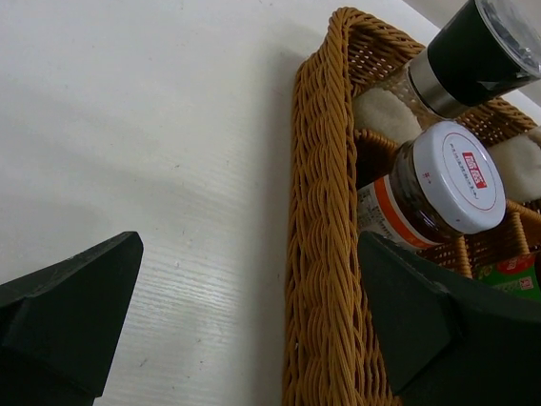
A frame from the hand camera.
- Give a pixel on a shaker, and its distance along the optical axis in millimeters.
- (481, 50), 200 millimetres
- Along the viewing direction, how far away is the spot at (102, 309)?
- 115 millimetres
- Looking at this photo, what's the depth of the jar lid at pixel (457, 176)?
- 188 millimetres
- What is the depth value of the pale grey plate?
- Pale grey plate not visible
